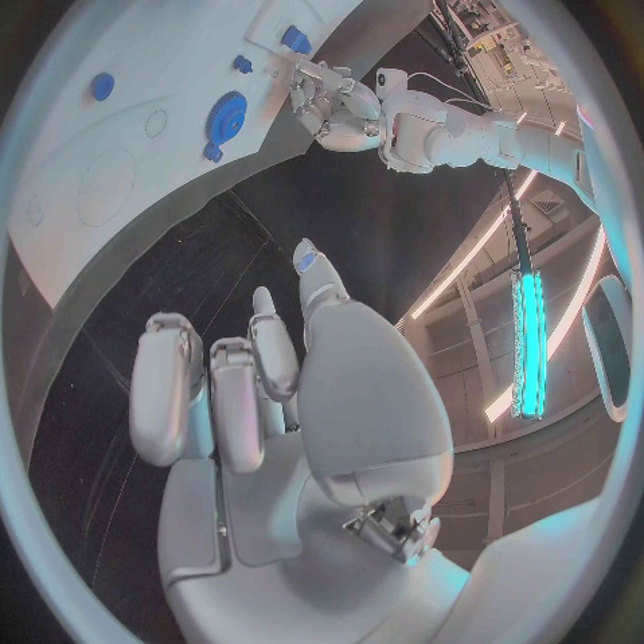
Comparing the spot at (x=389, y=190) with the spot at (x=362, y=283), the object at greater depth is the spot at (x=362, y=283).
Comparing the spot at (x=359, y=205) with the spot at (x=172, y=296), the object at greater depth is the spot at (x=359, y=205).
In this image, the depth of the spot at (x=457, y=451) is roughly 1223mm.
